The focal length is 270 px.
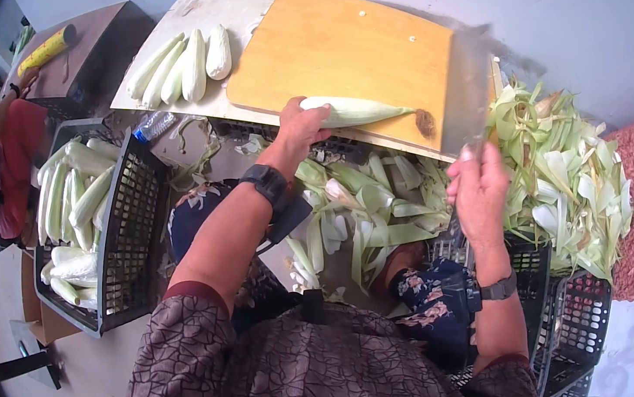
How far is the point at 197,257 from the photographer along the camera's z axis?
0.804 feet

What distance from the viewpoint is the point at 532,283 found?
21.11 inches

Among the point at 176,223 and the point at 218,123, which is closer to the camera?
the point at 176,223

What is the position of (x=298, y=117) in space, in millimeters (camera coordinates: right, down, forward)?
(-27, -107, 348)

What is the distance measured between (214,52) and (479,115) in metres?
0.481

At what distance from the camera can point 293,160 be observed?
33.8cm

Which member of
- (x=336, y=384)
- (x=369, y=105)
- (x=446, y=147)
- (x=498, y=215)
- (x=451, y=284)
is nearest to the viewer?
(x=336, y=384)

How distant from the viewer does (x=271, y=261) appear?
74.1 cm

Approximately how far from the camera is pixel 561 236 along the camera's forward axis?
1.489 feet

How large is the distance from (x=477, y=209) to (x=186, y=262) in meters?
0.310

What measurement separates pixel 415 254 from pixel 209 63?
681mm

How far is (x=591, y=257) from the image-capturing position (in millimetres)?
478

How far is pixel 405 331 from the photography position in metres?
0.403

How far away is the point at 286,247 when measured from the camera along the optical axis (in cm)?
73.8

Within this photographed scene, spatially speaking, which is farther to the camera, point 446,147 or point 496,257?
point 446,147

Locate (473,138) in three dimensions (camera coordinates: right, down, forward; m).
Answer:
(0.185, -0.073, 0.275)

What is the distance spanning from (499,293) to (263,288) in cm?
32.2

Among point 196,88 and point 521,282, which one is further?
point 521,282

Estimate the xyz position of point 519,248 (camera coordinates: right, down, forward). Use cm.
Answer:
(59.5, 15.4, 61.9)

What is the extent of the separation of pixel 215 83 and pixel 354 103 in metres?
0.287

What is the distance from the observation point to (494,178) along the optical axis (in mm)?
243

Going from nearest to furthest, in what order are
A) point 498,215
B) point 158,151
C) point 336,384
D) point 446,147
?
point 336,384 → point 498,215 → point 446,147 → point 158,151

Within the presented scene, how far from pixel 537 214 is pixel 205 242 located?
717mm
